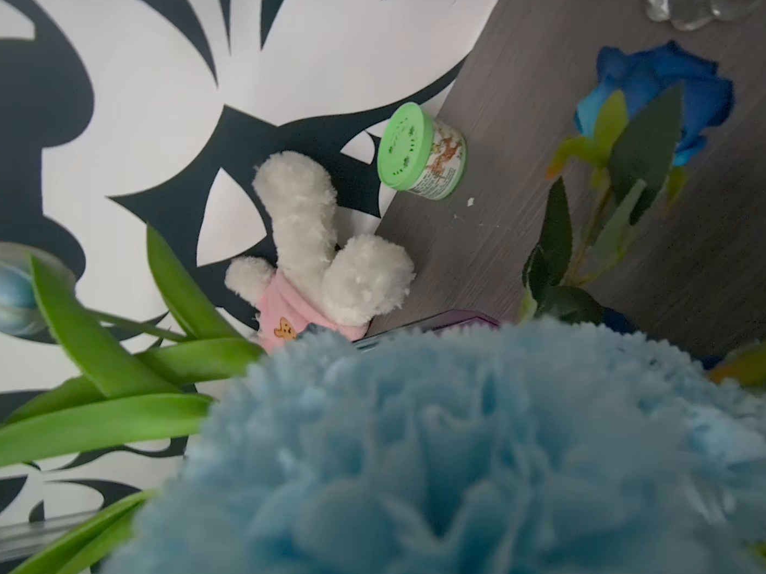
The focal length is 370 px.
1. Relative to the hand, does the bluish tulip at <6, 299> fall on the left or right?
Left
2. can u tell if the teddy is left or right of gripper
Left
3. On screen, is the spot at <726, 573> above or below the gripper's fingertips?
Below
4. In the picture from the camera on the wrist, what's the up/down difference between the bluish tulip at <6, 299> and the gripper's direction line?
Up by 0.5 inches
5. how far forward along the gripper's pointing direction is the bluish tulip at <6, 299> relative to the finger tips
~3.1 inches
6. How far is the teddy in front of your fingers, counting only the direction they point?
~9.9 inches
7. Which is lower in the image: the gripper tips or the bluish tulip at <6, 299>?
The gripper tips
